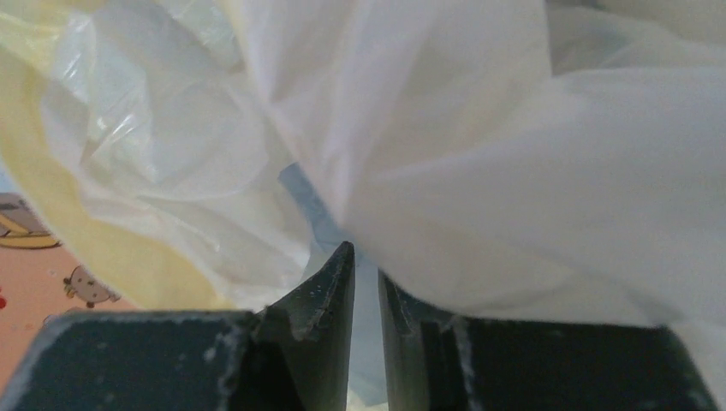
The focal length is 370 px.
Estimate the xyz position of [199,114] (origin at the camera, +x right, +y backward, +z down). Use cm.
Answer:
(-5.8, -12.9, -3.2)

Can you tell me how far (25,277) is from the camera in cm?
19.1

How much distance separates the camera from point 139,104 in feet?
0.405

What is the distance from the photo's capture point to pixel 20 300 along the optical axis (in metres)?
0.183

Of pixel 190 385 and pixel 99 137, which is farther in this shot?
pixel 99 137

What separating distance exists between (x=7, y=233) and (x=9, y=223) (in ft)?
0.035

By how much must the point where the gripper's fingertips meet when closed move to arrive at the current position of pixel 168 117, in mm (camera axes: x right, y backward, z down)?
(-66, 23, -47)

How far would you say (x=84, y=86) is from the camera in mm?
121

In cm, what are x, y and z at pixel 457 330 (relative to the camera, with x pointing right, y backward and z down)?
(0.9, -3.5, 1.2)

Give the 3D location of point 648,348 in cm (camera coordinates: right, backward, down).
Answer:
(2.5, -3.3, 1.3)

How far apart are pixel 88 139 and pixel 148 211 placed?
30 millimetres

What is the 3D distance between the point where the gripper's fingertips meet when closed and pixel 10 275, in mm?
184

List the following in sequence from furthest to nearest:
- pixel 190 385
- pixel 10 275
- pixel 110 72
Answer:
pixel 10 275, pixel 110 72, pixel 190 385

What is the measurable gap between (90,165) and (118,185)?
0.011m

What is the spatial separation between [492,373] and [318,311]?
0.054 meters

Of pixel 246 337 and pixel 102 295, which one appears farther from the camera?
pixel 102 295

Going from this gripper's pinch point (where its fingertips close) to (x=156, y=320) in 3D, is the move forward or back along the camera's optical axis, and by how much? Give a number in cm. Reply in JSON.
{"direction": "back", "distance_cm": 11.5}

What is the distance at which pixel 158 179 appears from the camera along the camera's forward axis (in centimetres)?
12.9

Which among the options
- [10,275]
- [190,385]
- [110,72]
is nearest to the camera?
[190,385]

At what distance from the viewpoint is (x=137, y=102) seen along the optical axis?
123mm

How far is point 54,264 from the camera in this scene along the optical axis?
208 mm

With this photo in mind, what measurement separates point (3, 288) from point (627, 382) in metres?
0.251

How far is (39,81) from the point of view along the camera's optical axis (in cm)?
11.9

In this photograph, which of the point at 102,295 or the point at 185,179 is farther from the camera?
the point at 102,295

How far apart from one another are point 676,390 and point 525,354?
0.040ft

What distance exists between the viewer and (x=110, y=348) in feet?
0.107

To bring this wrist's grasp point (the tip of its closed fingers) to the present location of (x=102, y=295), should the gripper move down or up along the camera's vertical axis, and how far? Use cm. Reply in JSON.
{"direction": "down", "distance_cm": 3.8}
